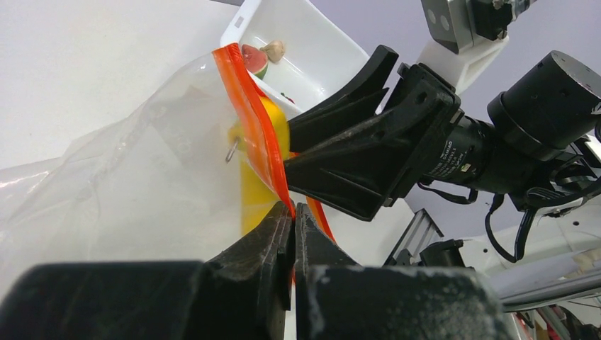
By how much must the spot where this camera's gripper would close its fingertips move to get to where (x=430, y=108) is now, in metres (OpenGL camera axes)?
(0.077, 0.054, -0.026)

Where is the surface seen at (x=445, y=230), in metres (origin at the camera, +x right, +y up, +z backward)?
(0.388, -0.157, -0.843)

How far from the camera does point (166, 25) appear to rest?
1.823 ft

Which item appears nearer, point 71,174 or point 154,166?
point 71,174

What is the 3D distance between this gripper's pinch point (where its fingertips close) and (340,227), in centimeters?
44.1

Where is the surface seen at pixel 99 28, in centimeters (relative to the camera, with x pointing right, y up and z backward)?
(-30.7, 21.7, -45.6)

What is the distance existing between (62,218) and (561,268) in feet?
3.119

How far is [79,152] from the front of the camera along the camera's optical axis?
0.345m

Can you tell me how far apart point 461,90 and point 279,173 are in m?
0.139

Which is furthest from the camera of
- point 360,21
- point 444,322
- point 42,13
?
point 360,21

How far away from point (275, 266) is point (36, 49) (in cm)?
47.3

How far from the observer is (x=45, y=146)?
1.073ft

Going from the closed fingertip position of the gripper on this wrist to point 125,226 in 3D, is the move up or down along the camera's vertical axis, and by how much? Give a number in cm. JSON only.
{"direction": "down", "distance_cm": 4.0}

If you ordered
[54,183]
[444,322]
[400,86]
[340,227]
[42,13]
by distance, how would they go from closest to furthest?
1. [444,322]
2. [400,86]
3. [54,183]
4. [42,13]
5. [340,227]

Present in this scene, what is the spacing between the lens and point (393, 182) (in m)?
0.207

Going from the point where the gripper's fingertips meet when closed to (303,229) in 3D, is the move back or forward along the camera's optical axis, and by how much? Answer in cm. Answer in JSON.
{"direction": "back", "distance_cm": 4.4}

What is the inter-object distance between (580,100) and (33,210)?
447mm

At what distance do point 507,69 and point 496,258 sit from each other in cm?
44.1

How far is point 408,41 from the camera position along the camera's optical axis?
0.745 m

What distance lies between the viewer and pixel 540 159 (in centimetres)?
22.2

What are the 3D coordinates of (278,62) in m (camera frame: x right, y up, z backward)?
(-0.064, 0.269, -0.745)

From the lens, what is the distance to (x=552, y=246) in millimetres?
436

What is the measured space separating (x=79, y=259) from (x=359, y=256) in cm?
42.8

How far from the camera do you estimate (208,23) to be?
0.644m

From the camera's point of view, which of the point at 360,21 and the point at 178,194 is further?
the point at 360,21

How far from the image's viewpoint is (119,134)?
385 mm

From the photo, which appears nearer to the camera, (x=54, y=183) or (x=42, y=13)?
(x=54, y=183)
